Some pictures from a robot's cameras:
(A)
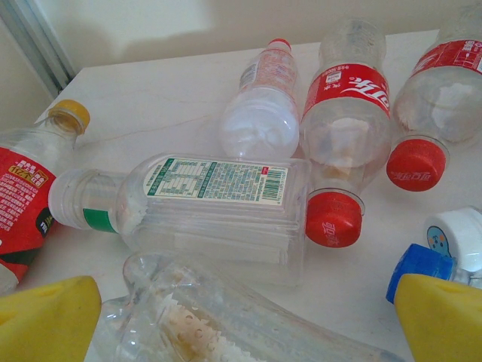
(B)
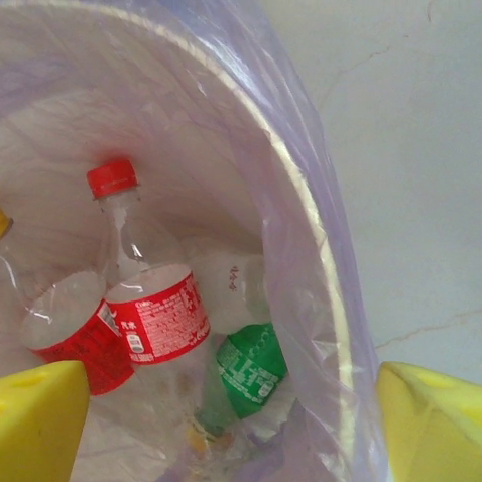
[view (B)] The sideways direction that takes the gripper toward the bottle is left.
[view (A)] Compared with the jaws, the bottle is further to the right in the image.
